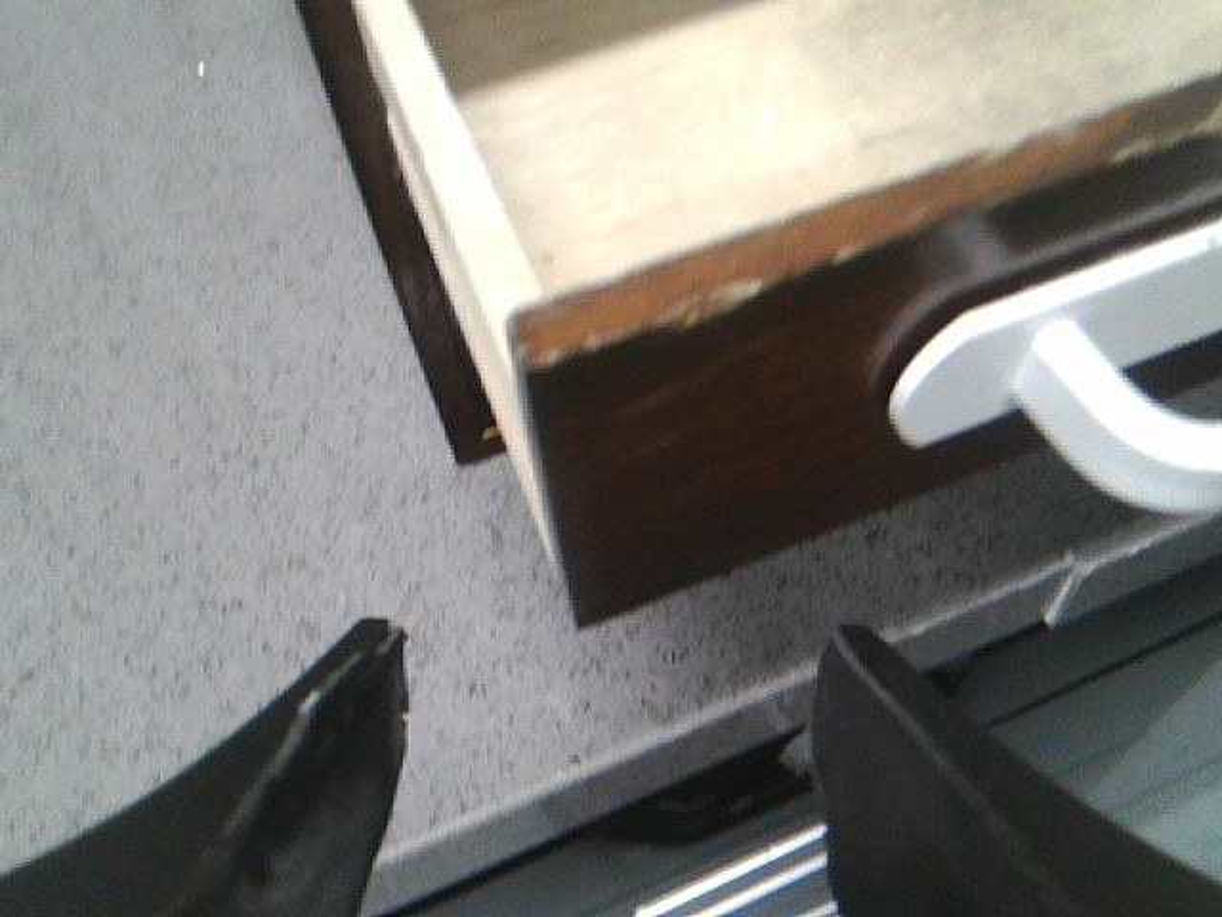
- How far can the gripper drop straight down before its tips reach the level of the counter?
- I'd estimate 15.9cm.
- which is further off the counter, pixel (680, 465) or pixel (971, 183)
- It's pixel (971, 183).
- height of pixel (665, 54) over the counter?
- It's 12.8cm up.
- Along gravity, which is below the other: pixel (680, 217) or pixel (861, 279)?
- Pixel (680, 217) is lower.
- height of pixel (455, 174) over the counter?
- It's 17.8cm up.
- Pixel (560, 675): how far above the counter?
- Its height is 0.0cm.
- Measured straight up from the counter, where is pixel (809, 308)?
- It's 18.1cm up.
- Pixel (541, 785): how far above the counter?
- Its height is 0.0cm.
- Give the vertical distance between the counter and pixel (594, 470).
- Its height is 16.3cm.
